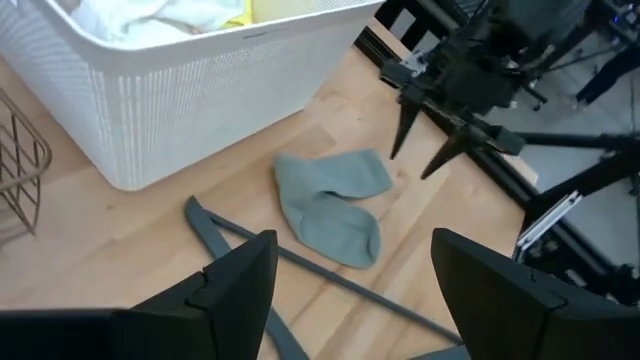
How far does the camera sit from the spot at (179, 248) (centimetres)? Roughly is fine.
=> Around 36 cm.
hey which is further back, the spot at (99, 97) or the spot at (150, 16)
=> The spot at (150, 16).
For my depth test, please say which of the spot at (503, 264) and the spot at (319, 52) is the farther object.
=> The spot at (319, 52).
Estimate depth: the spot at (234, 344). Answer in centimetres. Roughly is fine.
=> Around 7 cm.
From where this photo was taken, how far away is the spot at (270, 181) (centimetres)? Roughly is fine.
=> Around 46 cm.
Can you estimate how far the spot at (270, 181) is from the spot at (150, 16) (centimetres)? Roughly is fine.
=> Around 24 cm.
